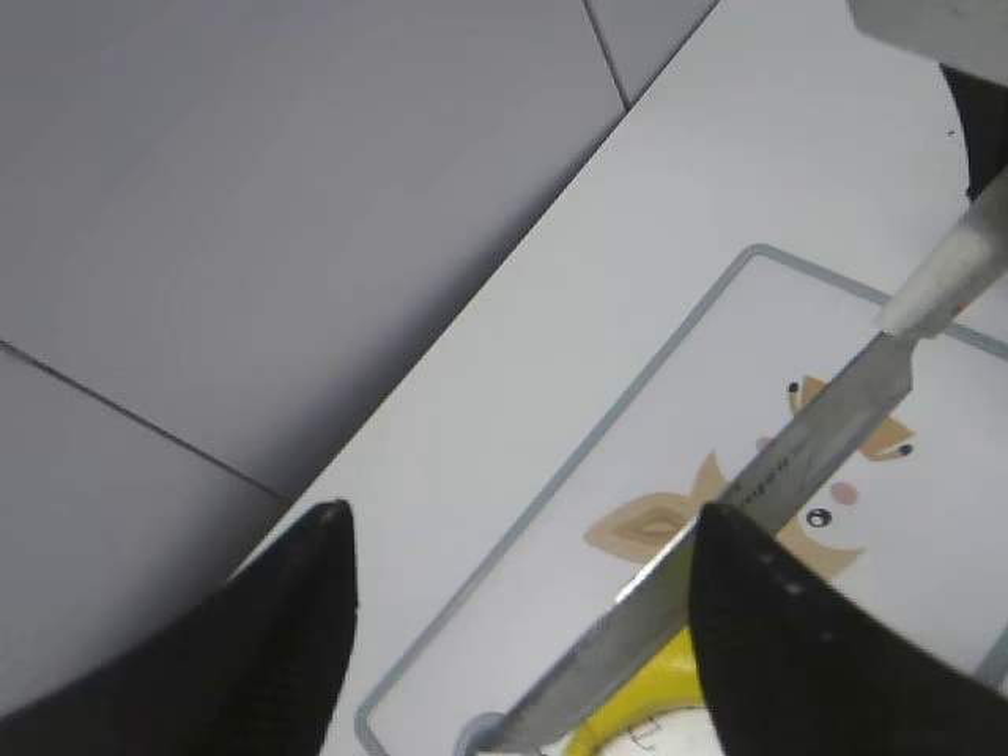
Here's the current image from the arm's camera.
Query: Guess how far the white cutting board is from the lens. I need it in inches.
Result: 14.8 in
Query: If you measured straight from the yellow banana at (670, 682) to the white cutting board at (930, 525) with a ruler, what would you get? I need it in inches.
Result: 5.8 in
